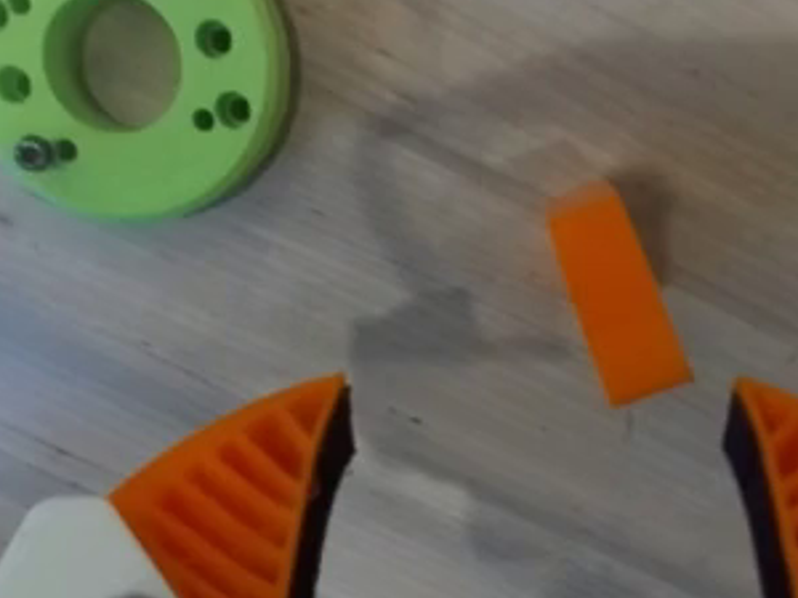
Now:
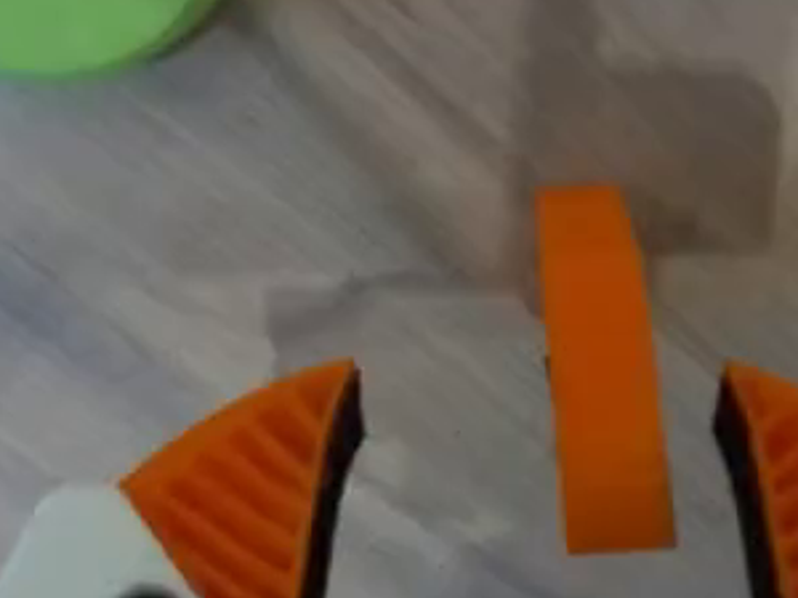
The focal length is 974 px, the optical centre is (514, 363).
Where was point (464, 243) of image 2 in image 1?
[504, 262]
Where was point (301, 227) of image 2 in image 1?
[377, 285]
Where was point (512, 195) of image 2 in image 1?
[529, 213]
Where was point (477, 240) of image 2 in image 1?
[513, 256]
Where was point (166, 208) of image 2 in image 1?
[274, 300]
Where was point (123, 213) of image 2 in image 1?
[244, 313]
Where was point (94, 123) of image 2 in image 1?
[210, 249]
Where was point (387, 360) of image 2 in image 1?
[470, 376]
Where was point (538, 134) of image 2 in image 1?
[535, 159]
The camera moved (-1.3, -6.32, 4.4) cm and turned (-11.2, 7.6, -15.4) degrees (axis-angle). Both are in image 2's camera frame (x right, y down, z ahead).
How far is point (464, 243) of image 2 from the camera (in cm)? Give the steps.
Same point in image 1: (504, 262)
Lens distortion: small
Corrected for the turn = (504, 262) rotated by (11.2, -7.6, 15.4) degrees = (427, 47)
Shift in y = 47 - 243 = -196 px
Pixels from centre = 47 - 363 = -316 px
Depth = (focal length * move down - pixels from centre * move ahead) / shift = (974 * (-6.32) - (-316) * 4.4) / (-196) = (-6155.68 - (-1390.4)) / (-196) = -4765.28 / (-196) = 24.3 cm
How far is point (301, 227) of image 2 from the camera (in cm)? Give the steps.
Same point in image 1: (377, 285)
Lens distortion: small
Corrected for the turn = (377, 285) rotated by (11.2, -7.6, 15.4) degrees = (289, 30)
Shift in y = 30 - 227 = -197 px
Pixels from centre = 30 - 363 = -333 px
Depth = (focal length * move down - pixels from centre * move ahead) / shift = (974 * (-6.32) - (-333) * 4.4) / (-197) = (-6155.68 - (-1465.2)) / (-197) = -4690.48 / (-197) = 23.8 cm
